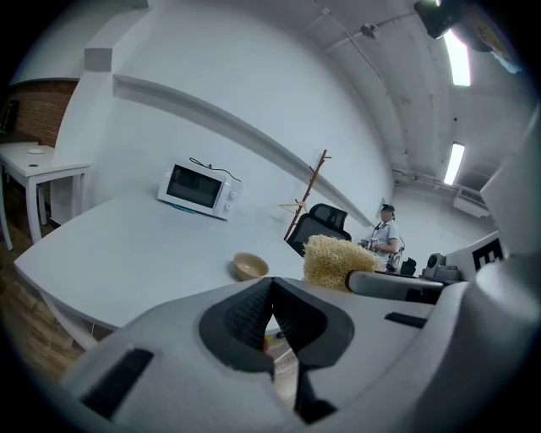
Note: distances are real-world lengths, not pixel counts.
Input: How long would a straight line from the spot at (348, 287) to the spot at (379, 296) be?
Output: 3.2 cm
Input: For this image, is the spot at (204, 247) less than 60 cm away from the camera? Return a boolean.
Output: True
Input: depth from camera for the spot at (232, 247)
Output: Looks like 51.0 cm.
